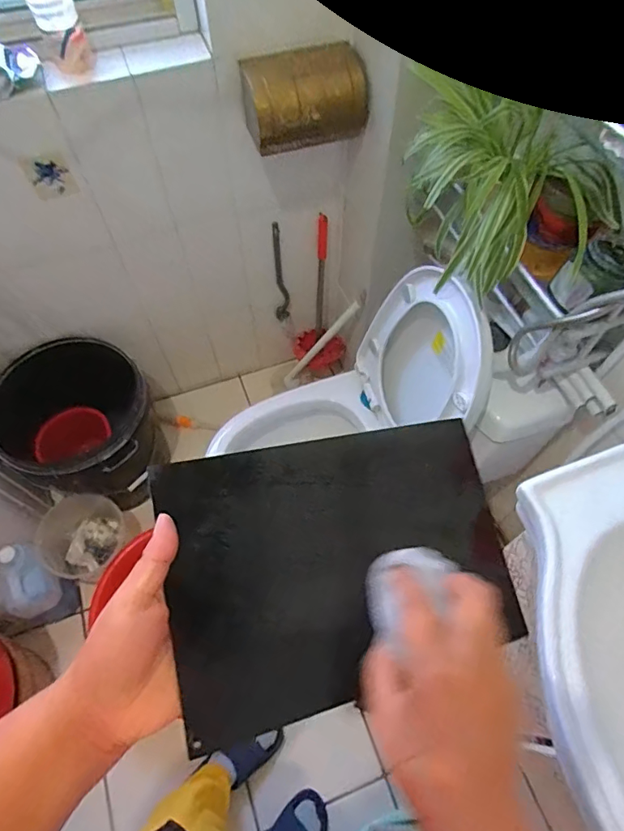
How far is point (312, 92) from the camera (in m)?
0.872
